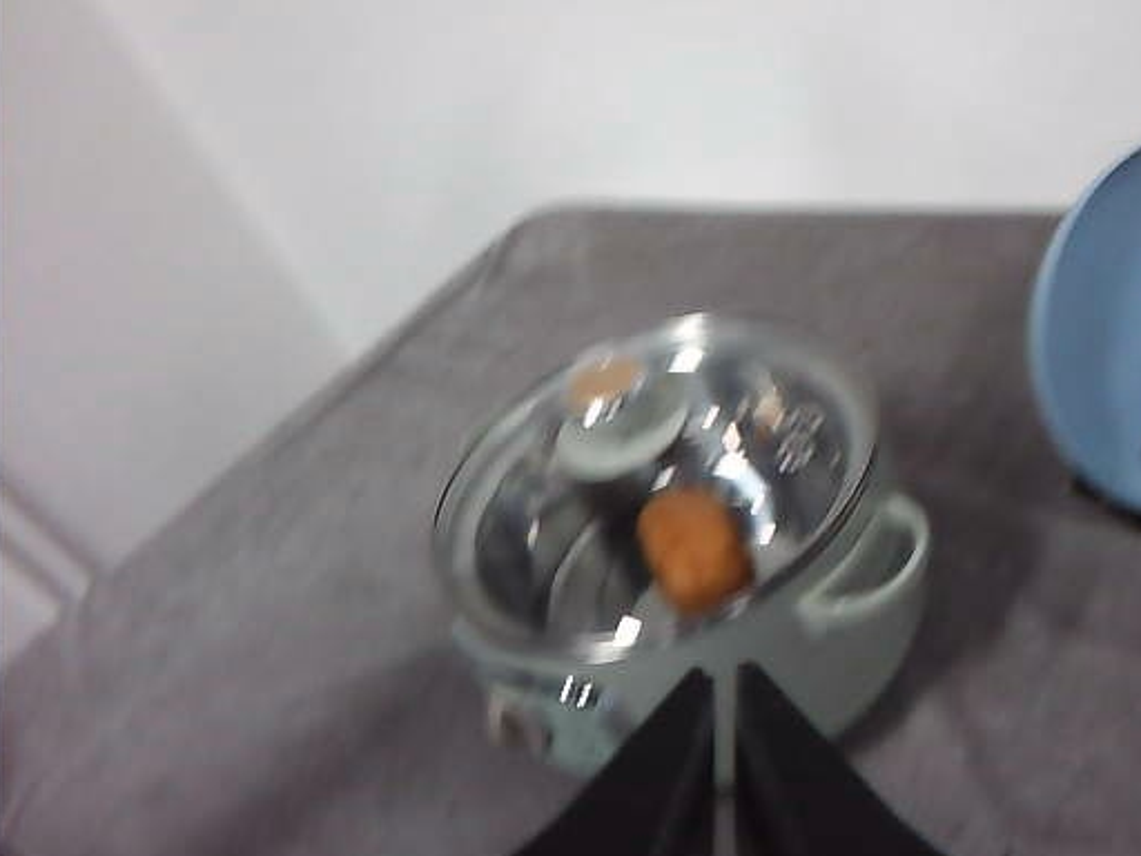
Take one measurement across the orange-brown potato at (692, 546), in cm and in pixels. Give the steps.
Physical size ≈ 4.7 cm
Edge pixels: (652, 567), (733, 526)
Size in pixels = √((733 - 652)² + (567 - 526)²) = 91 px
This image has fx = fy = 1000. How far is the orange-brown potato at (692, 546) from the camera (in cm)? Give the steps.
Distance = focal length · physical size / size in pixels = 1000 · 4.7 / 91 = 51.6 cm
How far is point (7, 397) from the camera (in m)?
1.35
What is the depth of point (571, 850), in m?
0.08
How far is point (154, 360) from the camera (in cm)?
148.6
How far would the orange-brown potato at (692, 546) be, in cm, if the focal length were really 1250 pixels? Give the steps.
Distance = focal length · physical size / size in pixels = 1250 · 4.7 / 91 = 64.6 cm
